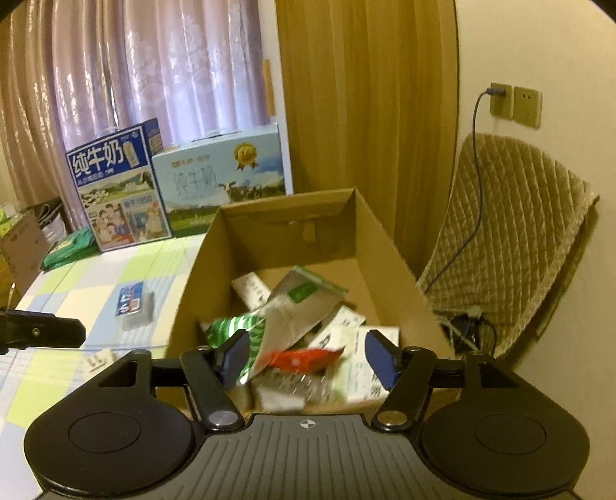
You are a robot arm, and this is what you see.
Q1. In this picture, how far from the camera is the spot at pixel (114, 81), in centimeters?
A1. 101.6

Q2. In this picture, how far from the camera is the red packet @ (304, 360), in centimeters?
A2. 25.9

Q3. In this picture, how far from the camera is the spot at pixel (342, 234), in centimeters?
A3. 46.5

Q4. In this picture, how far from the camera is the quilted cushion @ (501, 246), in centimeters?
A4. 55.3

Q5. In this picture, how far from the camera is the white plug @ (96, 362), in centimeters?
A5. 30.7

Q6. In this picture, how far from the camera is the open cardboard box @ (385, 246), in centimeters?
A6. 31.2

